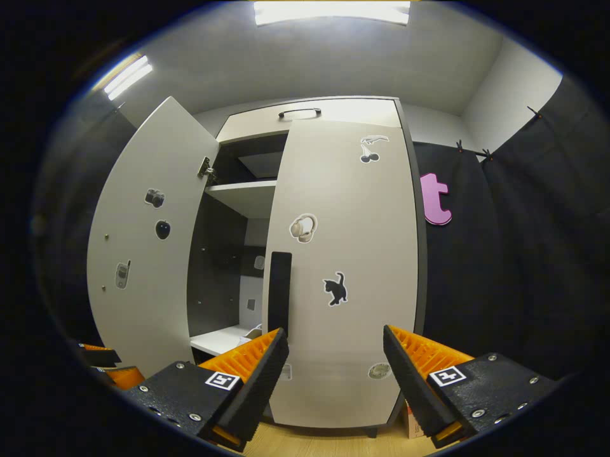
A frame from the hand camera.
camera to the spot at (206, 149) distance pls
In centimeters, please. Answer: 45.9 centimeters.
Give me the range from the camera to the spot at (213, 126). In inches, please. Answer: 69.5 inches.
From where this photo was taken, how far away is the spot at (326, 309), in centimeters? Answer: 29.9 centimeters.
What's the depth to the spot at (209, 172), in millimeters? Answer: 485 millimeters.
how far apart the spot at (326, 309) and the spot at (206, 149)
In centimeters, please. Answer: 51.3 centimeters.
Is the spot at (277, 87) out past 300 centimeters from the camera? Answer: No.
